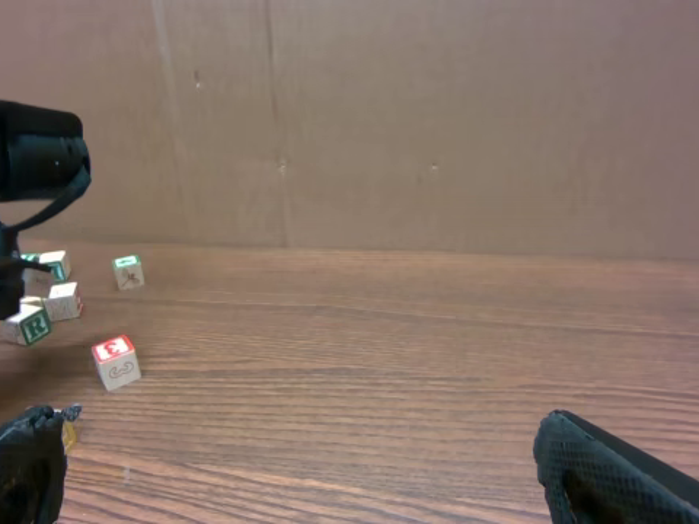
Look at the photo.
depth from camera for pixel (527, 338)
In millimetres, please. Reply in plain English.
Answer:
The depth at pixel (527, 338) is 449 millimeters.
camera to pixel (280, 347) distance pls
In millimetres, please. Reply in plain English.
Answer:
Pixel (280, 347) has a depth from the camera of 439 millimeters.
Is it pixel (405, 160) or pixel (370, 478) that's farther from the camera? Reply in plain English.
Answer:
Checking pixel (405, 160) against pixel (370, 478), the farther from the camera turns out to be pixel (405, 160).
